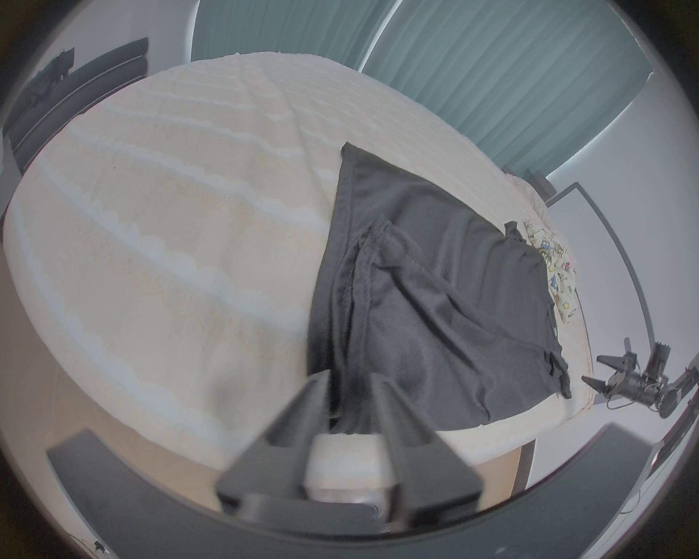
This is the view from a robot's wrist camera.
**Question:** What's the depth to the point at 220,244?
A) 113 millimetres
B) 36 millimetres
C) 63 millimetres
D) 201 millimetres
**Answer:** A)

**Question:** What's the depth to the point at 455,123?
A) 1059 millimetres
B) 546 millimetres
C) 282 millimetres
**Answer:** A)

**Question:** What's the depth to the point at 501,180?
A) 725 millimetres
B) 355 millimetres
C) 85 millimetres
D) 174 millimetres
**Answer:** A)

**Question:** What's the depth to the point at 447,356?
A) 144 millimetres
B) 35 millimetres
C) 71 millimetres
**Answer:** A)

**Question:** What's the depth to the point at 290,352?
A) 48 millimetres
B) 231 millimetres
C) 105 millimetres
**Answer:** C)

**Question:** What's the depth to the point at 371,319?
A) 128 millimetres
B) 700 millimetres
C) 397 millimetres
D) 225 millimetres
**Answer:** A)

